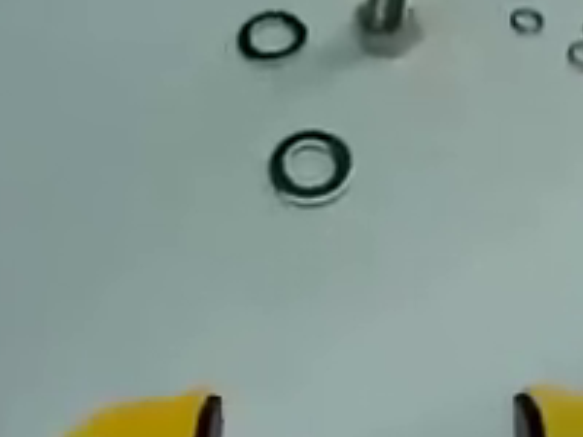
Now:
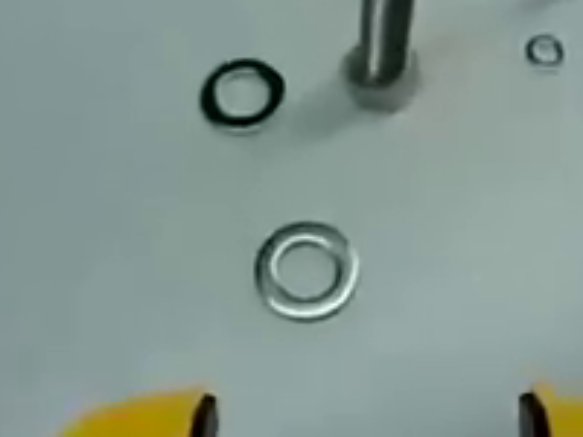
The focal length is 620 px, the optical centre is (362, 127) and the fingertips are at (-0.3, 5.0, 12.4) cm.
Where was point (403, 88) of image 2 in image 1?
[404, 38]
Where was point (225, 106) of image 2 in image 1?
[257, 45]
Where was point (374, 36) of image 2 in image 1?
out of view
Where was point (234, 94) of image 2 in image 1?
[264, 37]
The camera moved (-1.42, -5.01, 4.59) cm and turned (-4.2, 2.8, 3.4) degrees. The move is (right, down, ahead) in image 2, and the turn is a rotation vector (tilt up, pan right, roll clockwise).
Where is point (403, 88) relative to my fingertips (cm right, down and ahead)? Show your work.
Match in image 1: (404, 38)
Lens distortion: small
Corrected for the turn = (404, 38) rotated by (4.2, -2.8, -3.4) degrees = (367, -10)
Shift in y = -10 - 88 = -98 px
Pixels from centre = -10 - 127 = -137 px
Depth = (focal length * move down - pixels from centre * move ahead) / shift = (620 * (-5.01) - (-137) * 4.59) / (-98) = (-3106.2 - (-628.83)) / (-98) = -2477.37 / (-98) = 25.3 cm
Right of the camera = (x - centre x) * depth / focal length = (403 - 362) * 25.3 / 620 = 1.7 cm
Down from the camera = (y - centre y) * depth / focal length = (88 - 127) * 25.3 / 620 = -1.6 cm
Offset = (right, down, depth) - fingertips = (1.7, -1.6, 25.3) - (-0.3, 5.0, 12.4) = (2.0, -6.6, 12.9) cm
Between the fingers? no
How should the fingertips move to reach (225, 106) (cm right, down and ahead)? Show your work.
Match in image 1: (257, 45)
Lens distortion: small
Corrected for the turn = (257, 45) rotated by (4.2, -2.8, -3.4) degrees = (218, 5)
Shift in y = 5 - 106 = -101 px
Pixels from centre = 5 - 127 = -122 px
Depth = (focal length * move down - pixels from centre * move ahead) / shift = (620 * (-5.01) - (-122) * 4.59) / (-101) = (-3106.2 - (-559.98)) / (-101) = -2546.22 / (-101) = 25.2 cm
Right of the camera = (x - centre x) * depth / focal length = (225 - 362) * 25.2 / 620 = -5.6 cm
Down from the camera = (y - centre y) * depth / focal length = (106 - 127) * 25.2 / 620 = -0.9 cm
Offset = (right, down, depth) - fingertips = (-5.6, -0.9, 25.2) - (-0.3, 5.0, 12.4) = (-5.3, -5.9, 12.8) cm
Between the fingers? no
